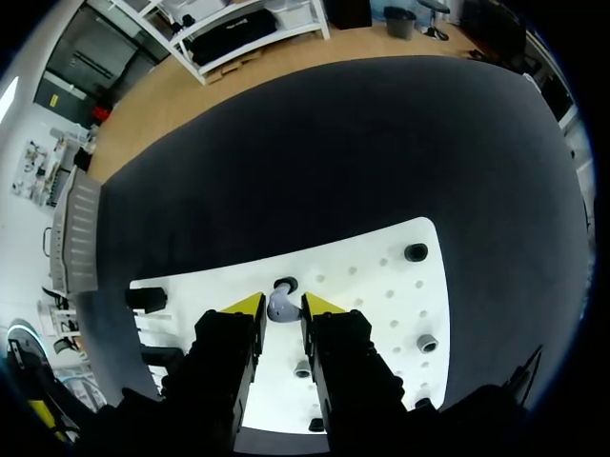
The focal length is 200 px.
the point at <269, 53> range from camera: 124.3 cm
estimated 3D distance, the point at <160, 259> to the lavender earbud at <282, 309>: 15.4 cm
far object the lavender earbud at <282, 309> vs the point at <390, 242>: The point at <390, 242>
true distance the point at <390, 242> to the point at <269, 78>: 150.1 cm
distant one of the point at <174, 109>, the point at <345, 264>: The point at <174, 109>
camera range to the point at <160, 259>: 17.2 cm
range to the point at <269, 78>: 117.2 cm
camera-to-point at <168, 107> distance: 151.0 cm
